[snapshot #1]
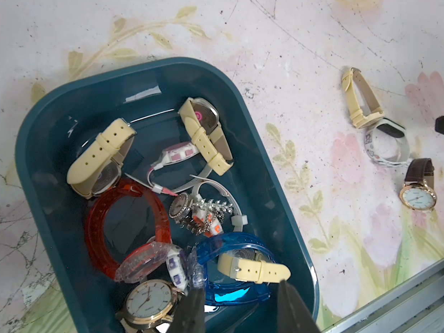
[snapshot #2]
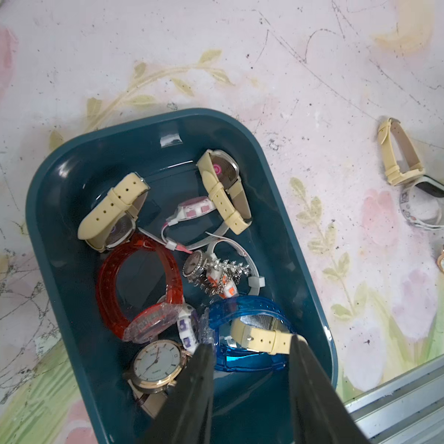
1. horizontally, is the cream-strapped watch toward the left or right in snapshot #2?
right
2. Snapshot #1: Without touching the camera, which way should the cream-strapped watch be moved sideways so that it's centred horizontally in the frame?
right
